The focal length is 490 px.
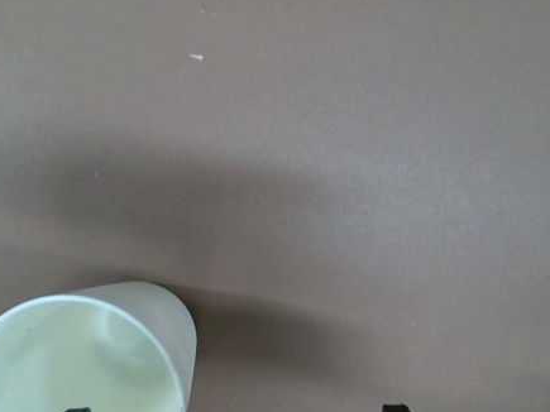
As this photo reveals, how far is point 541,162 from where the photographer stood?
226mm

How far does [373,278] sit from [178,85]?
0.13 m

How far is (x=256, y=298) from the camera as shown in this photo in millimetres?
230

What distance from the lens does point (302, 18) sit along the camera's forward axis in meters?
0.23

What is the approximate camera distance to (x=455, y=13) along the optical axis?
22.5 cm

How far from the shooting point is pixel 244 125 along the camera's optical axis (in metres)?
0.23

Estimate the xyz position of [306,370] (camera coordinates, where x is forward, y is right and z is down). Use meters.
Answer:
(0.231, 0.015, 0.079)

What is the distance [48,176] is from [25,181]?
0.01 metres

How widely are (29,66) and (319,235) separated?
157mm

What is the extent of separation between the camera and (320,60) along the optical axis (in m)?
0.23

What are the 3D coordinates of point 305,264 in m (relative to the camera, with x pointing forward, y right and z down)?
(0.230, 0.014, 0.028)

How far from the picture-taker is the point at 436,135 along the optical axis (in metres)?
0.23

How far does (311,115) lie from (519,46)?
0.10m

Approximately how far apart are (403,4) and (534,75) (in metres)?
0.07

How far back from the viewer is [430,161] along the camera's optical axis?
22.7 centimetres

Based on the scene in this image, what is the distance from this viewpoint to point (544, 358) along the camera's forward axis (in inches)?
8.97

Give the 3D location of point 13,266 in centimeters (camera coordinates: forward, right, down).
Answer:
(23.3, -12.7, 2.9)

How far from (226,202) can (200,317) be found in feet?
0.19
